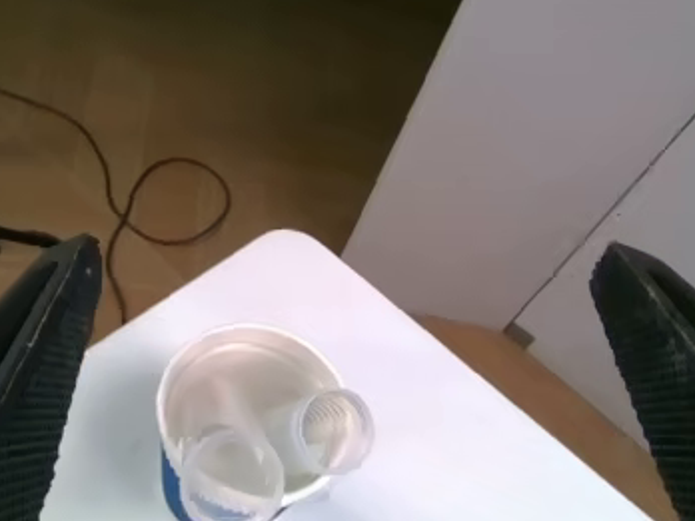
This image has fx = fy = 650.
Seen from the camera, the surface at (x=282, y=160) lies further off than the surface at (x=522, y=38) by about 0.7 m.
The surface at (x=364, y=250) sits 1.3 m from the camera.
The estimated depth of the surface at (x=374, y=12) from the camera is 2.3 m.
The picture puts the surface at (x=244, y=470) at a depth of 0.2 m.
Relative to the camera, the surface at (x=514, y=284) sits at a depth of 1.3 m.
Measured point to point, the surface at (x=522, y=38) and the surface at (x=372, y=488) are 0.8 m apart.
The depth at the surface at (x=372, y=488) is 0.3 m.
